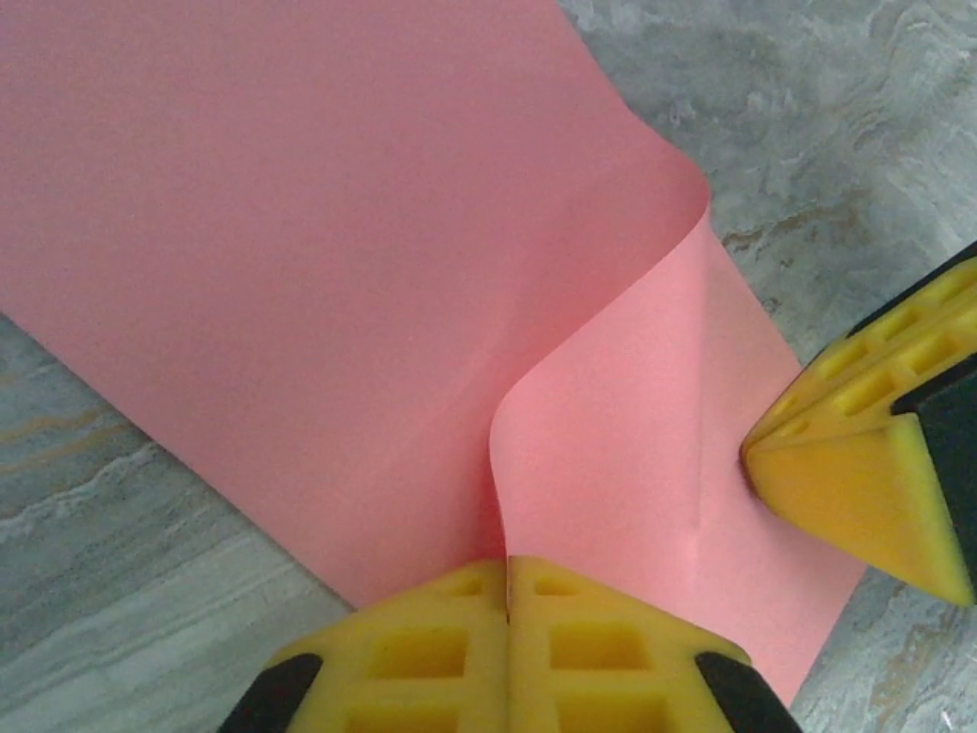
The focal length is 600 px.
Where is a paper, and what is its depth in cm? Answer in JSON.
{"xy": [303, 228], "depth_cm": 8.8}
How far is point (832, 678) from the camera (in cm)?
14.1
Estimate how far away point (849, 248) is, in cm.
14.6
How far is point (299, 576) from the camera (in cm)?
8.7
